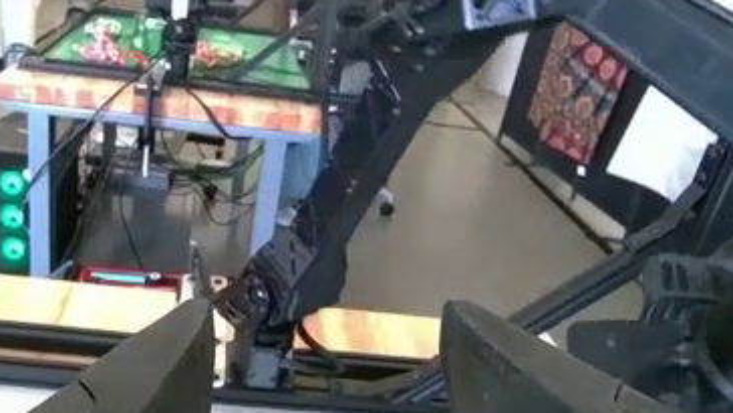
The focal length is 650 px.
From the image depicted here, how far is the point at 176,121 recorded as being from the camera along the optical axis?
1.519 meters

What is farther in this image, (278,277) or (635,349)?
(278,277)

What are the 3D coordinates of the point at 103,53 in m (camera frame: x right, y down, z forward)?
(-0.700, -0.409, 1.666)

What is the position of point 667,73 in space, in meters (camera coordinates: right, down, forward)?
(0.143, -0.064, 0.338)

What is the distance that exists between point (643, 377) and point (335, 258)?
0.233m

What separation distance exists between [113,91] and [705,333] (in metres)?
1.409

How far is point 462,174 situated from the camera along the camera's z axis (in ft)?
13.360

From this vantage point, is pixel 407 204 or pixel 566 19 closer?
pixel 566 19

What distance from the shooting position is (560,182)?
3.824 metres

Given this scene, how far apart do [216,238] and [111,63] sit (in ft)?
2.775

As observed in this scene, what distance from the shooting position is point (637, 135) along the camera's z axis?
2937 millimetres

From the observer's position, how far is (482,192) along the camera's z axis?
3840 millimetres

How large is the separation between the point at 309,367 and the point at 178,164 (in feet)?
6.702

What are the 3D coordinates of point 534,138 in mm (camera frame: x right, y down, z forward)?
(972, -403, 4038)

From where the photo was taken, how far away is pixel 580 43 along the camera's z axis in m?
3.618

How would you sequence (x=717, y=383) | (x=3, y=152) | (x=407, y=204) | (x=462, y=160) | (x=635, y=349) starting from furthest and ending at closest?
(x=462, y=160)
(x=407, y=204)
(x=3, y=152)
(x=635, y=349)
(x=717, y=383)

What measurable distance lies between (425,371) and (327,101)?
1.199 metres

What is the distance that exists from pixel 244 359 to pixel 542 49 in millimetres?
3743

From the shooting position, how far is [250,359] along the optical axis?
573 millimetres

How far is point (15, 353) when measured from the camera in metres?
0.570

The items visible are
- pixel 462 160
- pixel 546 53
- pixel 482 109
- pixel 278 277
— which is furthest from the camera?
pixel 482 109

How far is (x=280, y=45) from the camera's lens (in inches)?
80.74

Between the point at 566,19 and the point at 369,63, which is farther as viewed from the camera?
the point at 369,63
